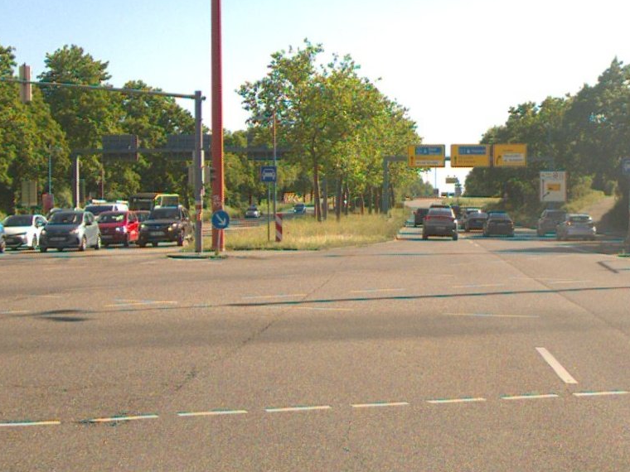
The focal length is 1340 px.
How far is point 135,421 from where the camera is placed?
406 inches

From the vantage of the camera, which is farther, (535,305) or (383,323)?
(535,305)

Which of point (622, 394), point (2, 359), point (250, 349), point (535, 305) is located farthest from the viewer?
point (535, 305)

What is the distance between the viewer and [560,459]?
8.54 m

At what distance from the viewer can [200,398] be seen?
37.1 feet

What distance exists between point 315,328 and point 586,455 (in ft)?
30.4

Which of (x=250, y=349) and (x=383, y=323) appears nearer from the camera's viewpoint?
(x=250, y=349)

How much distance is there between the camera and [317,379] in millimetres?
12559

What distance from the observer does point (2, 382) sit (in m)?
12.6

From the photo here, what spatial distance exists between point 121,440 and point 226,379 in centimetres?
325

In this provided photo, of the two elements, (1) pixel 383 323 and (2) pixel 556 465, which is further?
(1) pixel 383 323

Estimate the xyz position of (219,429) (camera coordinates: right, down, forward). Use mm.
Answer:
(-693, 1347, 9884)

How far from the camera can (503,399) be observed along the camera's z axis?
11.3m

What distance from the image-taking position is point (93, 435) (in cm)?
966

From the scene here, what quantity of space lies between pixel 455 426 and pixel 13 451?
10.2 ft

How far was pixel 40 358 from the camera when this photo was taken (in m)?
14.3

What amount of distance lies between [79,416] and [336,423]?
2.08 metres

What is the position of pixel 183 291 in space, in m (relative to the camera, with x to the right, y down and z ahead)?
(-2.48, 1.00, 25.79)

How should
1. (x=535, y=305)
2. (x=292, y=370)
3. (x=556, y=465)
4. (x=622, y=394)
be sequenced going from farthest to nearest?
(x=535, y=305)
(x=292, y=370)
(x=622, y=394)
(x=556, y=465)

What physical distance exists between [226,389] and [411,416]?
2.07m

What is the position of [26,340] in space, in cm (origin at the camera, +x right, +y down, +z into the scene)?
(-339, 118, 1618)

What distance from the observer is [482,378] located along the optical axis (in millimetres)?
12591

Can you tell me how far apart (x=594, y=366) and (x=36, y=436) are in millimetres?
6219
